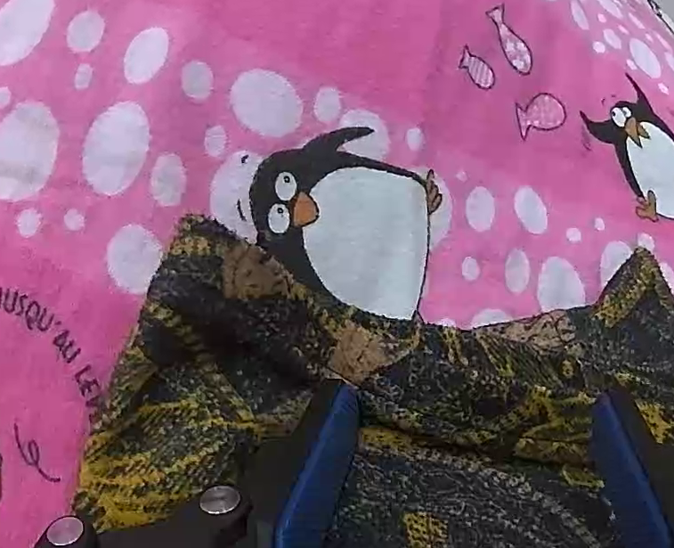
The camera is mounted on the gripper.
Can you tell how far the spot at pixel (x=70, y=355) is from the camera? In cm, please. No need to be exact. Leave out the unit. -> 10
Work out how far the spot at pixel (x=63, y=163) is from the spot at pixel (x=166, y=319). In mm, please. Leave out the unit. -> 45
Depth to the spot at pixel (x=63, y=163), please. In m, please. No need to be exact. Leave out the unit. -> 0.11
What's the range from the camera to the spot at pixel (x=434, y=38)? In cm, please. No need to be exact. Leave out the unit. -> 15
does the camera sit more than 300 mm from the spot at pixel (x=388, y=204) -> no
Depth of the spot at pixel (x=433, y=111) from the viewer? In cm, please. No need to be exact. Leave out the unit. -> 15
